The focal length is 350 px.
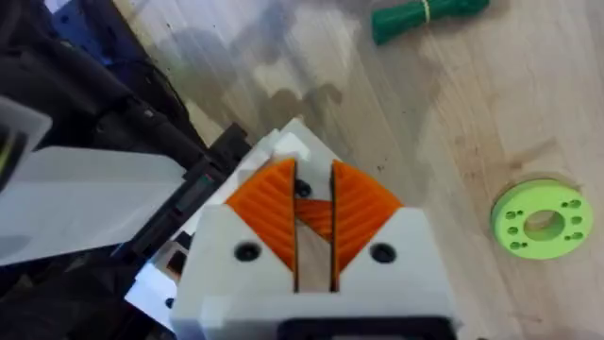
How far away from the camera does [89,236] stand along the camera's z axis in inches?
6.82

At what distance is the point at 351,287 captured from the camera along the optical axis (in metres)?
0.104

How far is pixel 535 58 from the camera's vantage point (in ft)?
1.035

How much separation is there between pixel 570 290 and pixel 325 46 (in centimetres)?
40.5

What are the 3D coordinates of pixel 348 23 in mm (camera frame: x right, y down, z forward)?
(40, -135, 328)

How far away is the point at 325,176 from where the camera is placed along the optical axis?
20.2cm

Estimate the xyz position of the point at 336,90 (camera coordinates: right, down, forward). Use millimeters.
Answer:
(31, -77, 355)

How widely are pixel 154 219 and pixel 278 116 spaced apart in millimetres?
203

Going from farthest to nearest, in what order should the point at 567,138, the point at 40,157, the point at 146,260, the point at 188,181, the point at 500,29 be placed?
the point at 567,138
the point at 500,29
the point at 146,260
the point at 188,181
the point at 40,157

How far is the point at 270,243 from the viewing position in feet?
0.403

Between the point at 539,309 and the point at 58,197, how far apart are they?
1.692ft

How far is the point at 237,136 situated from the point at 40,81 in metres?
0.104

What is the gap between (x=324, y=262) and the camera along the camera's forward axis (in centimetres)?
45.2

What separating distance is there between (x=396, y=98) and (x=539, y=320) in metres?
0.346

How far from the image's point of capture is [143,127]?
0.203m

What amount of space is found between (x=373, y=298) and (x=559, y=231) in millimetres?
363

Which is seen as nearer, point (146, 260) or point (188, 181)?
point (188, 181)

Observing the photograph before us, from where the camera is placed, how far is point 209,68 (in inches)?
14.42

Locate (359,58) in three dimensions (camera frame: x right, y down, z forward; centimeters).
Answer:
(5.2, -10.5, 33.9)

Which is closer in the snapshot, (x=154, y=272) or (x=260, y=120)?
(x=154, y=272)

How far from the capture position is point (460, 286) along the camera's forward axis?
435 millimetres

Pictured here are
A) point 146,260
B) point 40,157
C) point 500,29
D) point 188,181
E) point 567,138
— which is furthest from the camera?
point 567,138

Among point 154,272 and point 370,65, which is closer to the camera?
point 154,272
